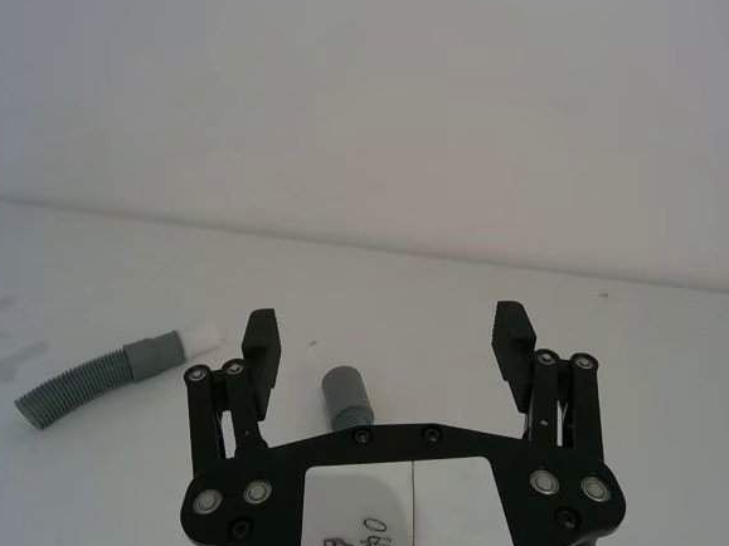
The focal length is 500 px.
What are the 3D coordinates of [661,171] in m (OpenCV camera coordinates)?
(0.252, -0.086, 0.413)

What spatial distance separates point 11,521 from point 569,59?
467 millimetres

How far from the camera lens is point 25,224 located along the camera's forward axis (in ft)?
1.659

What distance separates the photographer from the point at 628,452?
0.309 m

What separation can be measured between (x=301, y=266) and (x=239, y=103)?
15.8 centimetres

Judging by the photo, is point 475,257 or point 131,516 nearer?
point 131,516

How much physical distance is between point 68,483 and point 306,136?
1.053 ft

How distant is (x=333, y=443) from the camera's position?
11.9cm

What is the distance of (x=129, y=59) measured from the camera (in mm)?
440

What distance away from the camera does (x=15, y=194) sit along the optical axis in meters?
0.547

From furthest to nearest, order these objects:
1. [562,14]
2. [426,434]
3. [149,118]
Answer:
[149,118] → [562,14] → [426,434]

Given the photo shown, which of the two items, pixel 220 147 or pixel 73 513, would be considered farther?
pixel 220 147

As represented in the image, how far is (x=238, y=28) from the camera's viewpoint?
408mm

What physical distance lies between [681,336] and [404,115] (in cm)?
29.7

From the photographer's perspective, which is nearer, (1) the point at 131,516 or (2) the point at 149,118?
(1) the point at 131,516

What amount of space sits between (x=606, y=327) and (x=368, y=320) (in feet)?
0.649

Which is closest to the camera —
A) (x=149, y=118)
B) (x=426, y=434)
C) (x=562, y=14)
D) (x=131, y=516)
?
(x=426, y=434)

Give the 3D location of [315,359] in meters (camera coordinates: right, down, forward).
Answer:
(-0.036, 0.063, 0.363)

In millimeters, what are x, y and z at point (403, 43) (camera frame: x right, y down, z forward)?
(31, -183, 391)

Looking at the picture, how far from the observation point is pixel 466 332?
393 millimetres

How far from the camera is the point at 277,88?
0.432 meters

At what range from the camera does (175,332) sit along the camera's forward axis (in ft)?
1.150

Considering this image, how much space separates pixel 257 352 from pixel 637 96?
0.376m
